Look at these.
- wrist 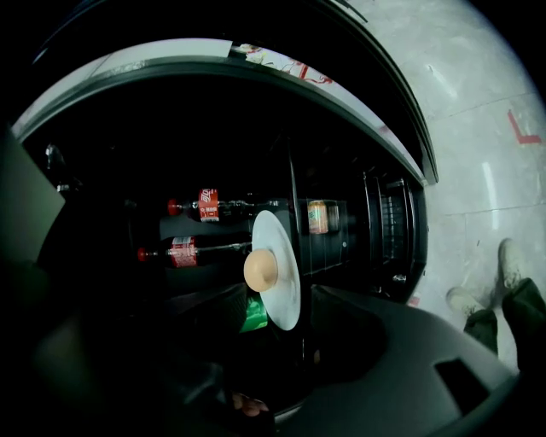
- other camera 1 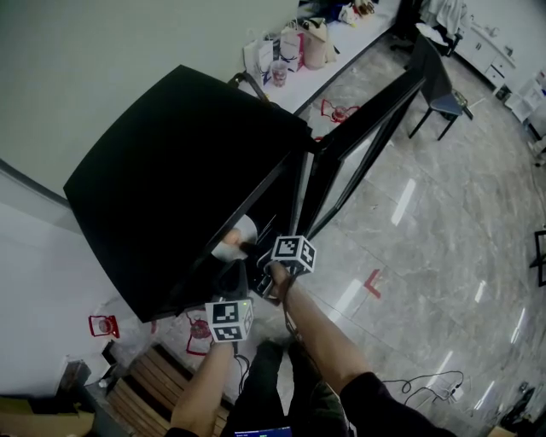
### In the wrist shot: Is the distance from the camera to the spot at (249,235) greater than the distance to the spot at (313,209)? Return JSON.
{"result": false}

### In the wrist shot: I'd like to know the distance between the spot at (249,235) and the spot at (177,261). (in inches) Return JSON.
{"result_in": 5.9}

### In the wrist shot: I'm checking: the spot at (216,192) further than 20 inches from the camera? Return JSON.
{"result": false}

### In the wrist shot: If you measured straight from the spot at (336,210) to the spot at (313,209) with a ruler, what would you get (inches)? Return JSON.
{"result_in": 4.4}

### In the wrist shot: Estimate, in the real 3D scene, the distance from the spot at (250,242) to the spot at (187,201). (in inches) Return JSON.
{"result_in": 5.7}

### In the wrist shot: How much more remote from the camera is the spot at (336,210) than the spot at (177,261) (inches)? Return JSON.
{"result_in": 11.0}

